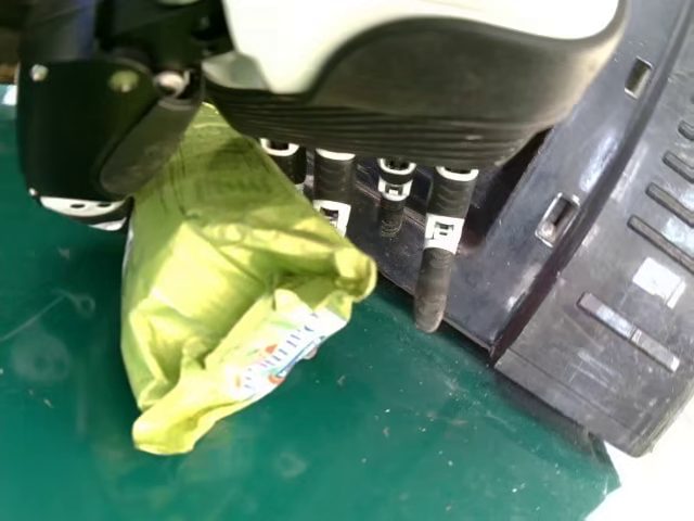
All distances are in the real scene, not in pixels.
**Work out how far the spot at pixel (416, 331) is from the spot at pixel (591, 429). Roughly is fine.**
10 cm

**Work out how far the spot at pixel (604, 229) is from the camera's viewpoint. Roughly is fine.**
17 cm

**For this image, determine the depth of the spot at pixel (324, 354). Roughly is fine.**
14 cm

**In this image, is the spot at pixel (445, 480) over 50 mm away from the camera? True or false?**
true

